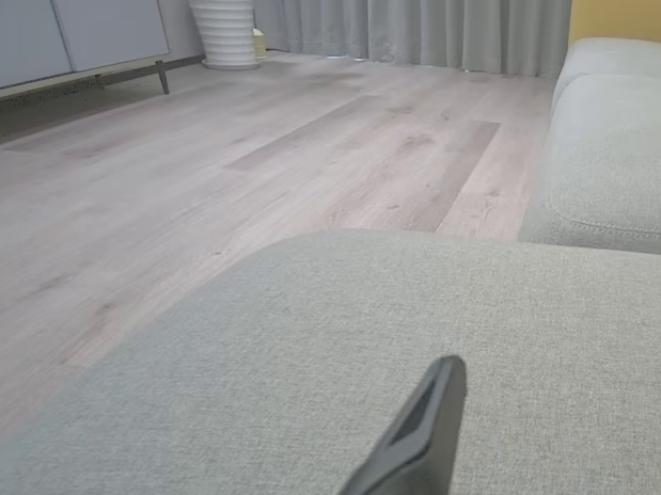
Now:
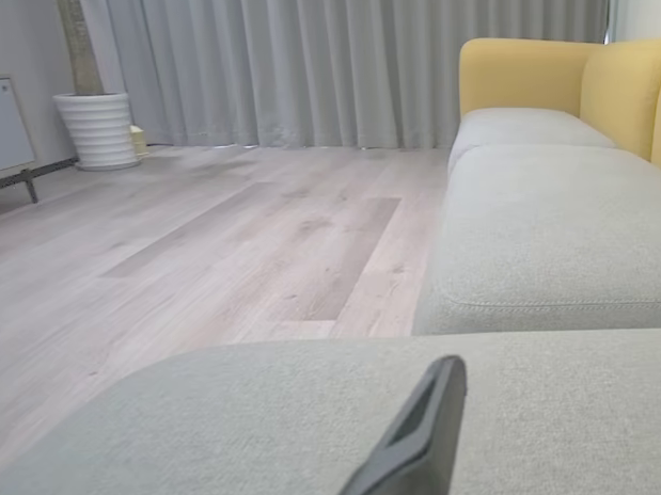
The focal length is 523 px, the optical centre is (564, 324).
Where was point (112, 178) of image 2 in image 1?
[234, 78]
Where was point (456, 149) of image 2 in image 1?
[564, 77]
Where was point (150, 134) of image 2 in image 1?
[269, 39]
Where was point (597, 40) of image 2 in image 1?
out of view
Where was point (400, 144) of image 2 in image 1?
[503, 70]
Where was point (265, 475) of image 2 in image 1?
[408, 336]
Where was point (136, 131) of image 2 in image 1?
[257, 34]
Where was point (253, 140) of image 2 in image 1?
[363, 53]
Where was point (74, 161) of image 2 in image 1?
[201, 58]
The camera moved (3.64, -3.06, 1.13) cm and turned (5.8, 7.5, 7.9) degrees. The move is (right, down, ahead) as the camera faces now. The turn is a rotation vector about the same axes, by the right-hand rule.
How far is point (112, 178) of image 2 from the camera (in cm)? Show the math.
Same point in image 1: (234, 78)
Lens distortion: too large to triangulate
Estimated depth ≈ 248.6 cm
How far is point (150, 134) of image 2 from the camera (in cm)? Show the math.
Same point in image 1: (269, 39)
Lens distortion: too large to triangulate
Estimated depth ≈ 329.8 cm
